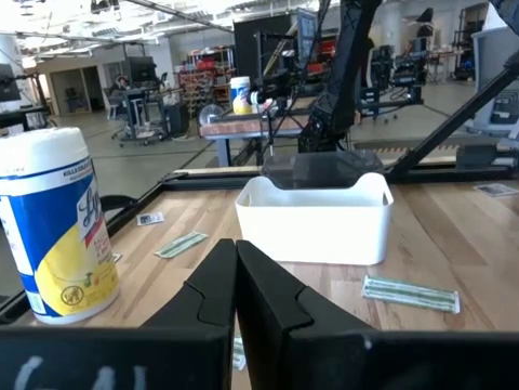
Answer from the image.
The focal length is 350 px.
how much the gripper must go left-right, up-down and front-back for touching the green-and-white strip packet at (391,290), in centimeters?

18.8 centimeters right, 16.7 centimeters down, 22.4 centimeters forward

